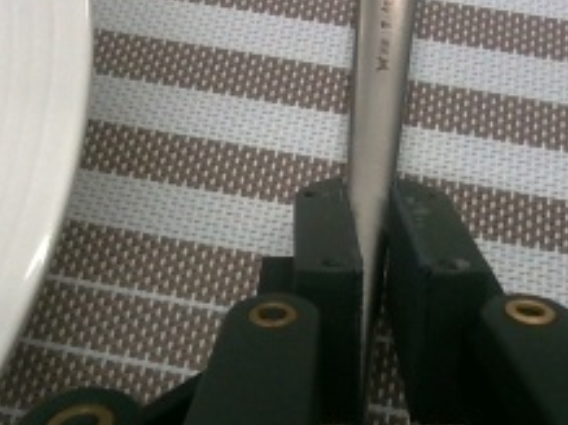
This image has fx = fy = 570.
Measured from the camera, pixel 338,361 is 2.9 in away.
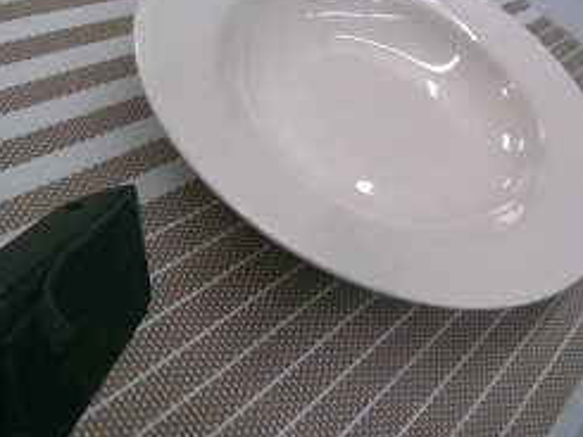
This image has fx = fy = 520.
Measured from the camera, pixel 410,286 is 6.1 in away.
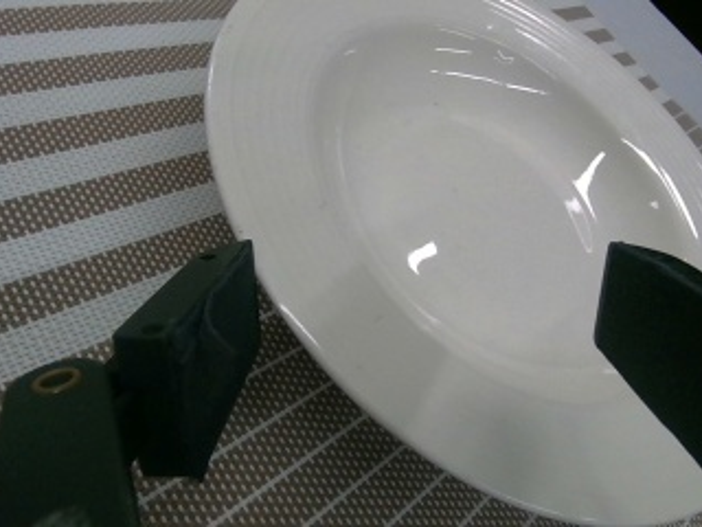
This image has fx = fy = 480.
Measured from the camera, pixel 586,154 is 8.2 in away.
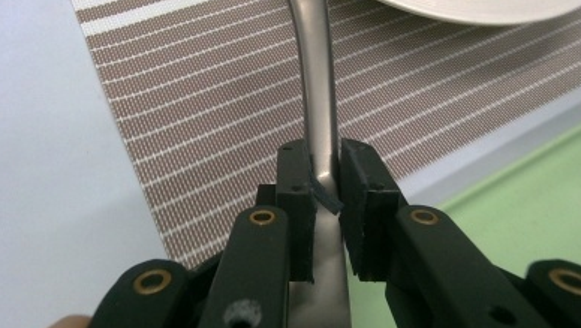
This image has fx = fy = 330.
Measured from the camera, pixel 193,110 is 6.6 in away.
